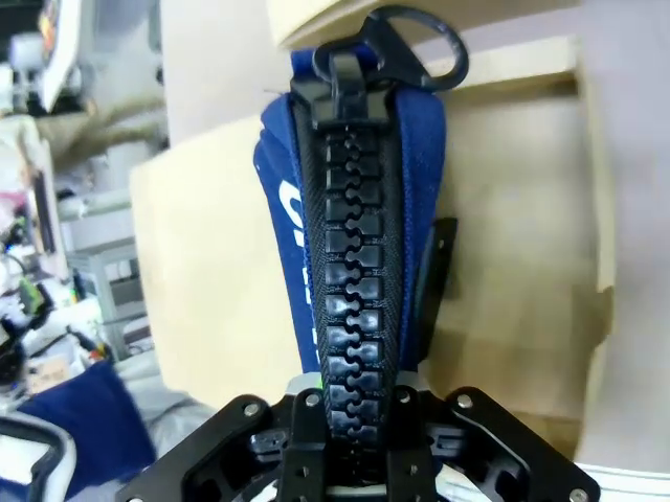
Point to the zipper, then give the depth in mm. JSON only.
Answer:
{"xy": [351, 263], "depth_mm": 87}

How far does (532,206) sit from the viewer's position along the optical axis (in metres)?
0.22

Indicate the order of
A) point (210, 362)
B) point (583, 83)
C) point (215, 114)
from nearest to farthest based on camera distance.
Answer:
point (583, 83)
point (210, 362)
point (215, 114)

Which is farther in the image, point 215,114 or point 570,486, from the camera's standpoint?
point 215,114

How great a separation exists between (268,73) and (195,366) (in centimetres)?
28.8

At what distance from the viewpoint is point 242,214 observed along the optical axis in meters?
0.26

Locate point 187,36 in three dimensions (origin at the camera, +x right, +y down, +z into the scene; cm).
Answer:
(-18.9, -28.8, 40.9)

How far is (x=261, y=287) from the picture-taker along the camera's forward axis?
0.27 m

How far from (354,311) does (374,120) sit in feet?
0.15

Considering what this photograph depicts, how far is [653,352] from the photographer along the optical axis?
0.18m

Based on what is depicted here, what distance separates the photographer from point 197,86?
0.42m

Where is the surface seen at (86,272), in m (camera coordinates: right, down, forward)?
(-1.182, 0.063, 1.553)

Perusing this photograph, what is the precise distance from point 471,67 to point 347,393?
0.14 metres

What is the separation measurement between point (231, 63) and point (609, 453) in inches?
20.07

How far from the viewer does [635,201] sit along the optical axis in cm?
17.6

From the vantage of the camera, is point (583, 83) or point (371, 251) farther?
point (583, 83)

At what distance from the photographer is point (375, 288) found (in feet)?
0.28

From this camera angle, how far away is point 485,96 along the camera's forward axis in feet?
0.73
